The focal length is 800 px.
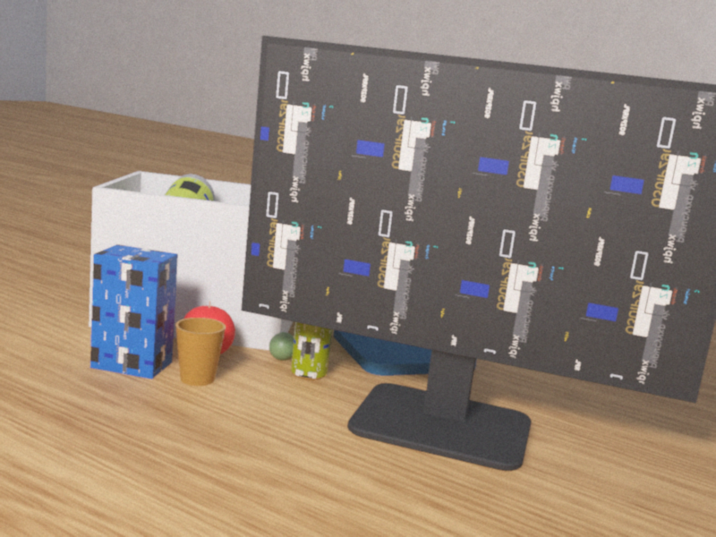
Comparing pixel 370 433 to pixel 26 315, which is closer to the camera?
pixel 370 433

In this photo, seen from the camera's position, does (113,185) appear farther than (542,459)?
Yes

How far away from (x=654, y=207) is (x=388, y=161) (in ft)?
1.030

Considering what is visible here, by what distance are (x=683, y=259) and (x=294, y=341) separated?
526mm

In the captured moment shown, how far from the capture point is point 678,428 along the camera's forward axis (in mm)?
1118

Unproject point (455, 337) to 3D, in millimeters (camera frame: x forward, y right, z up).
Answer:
(1004, 122, -87)

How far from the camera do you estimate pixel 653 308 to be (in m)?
0.928

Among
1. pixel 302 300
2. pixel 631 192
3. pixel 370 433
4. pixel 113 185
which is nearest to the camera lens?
pixel 631 192

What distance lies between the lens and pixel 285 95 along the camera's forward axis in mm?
1001

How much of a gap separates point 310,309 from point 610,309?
378 mm

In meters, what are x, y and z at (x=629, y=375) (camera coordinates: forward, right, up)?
(0.952, 0.324, -0.127)

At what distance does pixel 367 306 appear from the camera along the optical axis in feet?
3.376

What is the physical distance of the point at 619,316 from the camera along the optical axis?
3.086ft

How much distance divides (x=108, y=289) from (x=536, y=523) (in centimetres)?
61.4

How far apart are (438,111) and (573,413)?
0.477m

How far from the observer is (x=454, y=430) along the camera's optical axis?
3.304 feet

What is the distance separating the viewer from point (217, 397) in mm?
1048

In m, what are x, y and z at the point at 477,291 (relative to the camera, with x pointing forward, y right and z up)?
(0.983, 0.147, -0.028)

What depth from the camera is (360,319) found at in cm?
103.5

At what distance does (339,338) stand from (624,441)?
0.467 metres

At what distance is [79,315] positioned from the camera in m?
1.294

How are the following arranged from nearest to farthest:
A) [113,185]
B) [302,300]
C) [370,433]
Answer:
[370,433] → [302,300] → [113,185]

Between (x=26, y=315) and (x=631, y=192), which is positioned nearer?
(x=631, y=192)
